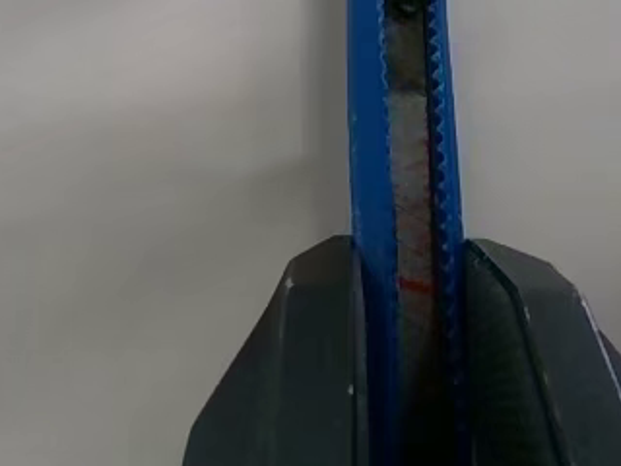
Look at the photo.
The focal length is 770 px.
Q1. From the camera's point of view, which is nearer: the point at x=509, y=367 or the point at x=20, y=86?
A1. The point at x=509, y=367.

Q2. From the camera's point of view, which is nearer: the point at x=317, y=443 or the blue cutter seen at x=406, y=233?
A2. The point at x=317, y=443.

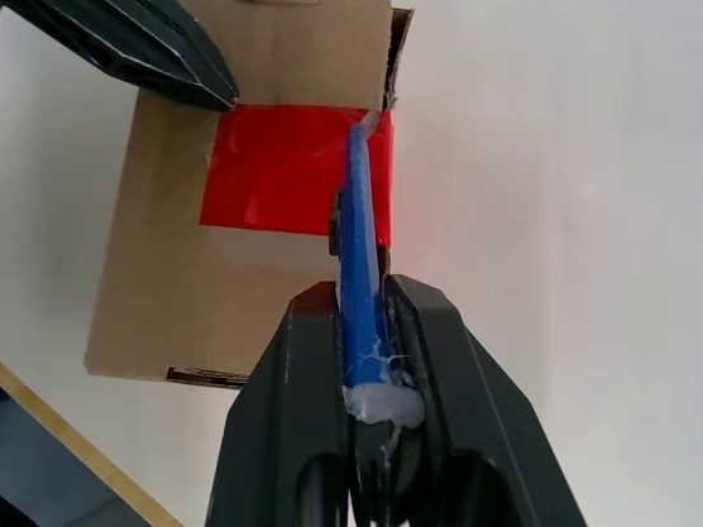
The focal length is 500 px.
Q3. From the camera's point of view, which is nearer: the point at x=207, y=52 or the point at x=328, y=305?
A3. The point at x=328, y=305.

Q4. From the camera's point of view, which is nearer: the point at x=553, y=204 or the point at x=281, y=0?
A4. The point at x=281, y=0.

